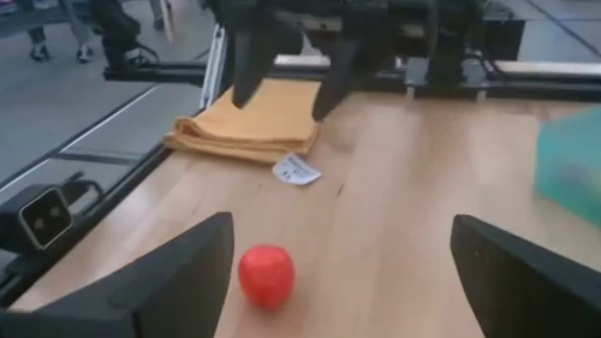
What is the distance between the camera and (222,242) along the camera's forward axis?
3.64 inches

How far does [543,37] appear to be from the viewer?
344.5cm

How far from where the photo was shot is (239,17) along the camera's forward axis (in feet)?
0.977

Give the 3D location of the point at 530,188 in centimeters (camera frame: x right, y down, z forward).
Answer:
(24.2, 2.0, 40.0)

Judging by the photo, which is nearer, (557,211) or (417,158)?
(557,211)

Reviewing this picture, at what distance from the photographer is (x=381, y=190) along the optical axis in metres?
0.413

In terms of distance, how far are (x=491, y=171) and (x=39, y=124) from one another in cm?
322.5

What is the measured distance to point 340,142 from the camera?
0.510m

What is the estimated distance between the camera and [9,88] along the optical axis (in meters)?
3.540

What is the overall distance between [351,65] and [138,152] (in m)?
2.392

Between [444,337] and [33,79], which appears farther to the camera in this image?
[33,79]

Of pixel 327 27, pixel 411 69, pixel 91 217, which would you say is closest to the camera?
pixel 327 27

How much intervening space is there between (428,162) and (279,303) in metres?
0.260

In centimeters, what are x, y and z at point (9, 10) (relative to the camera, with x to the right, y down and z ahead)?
(-259.2, -141.2, 349.8)

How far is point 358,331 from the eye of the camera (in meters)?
0.272

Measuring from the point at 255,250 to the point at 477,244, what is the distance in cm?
21.5

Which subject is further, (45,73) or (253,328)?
(45,73)

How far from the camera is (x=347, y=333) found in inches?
10.67

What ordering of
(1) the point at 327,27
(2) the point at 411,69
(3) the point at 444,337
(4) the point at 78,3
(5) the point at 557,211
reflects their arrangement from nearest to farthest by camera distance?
(3) the point at 444,337
(1) the point at 327,27
(5) the point at 557,211
(2) the point at 411,69
(4) the point at 78,3

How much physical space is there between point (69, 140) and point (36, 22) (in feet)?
5.930

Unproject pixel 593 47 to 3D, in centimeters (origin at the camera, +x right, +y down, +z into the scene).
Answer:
(242.6, -100.6, 312.9)

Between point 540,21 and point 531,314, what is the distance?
15.873ft

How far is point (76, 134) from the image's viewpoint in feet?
8.808
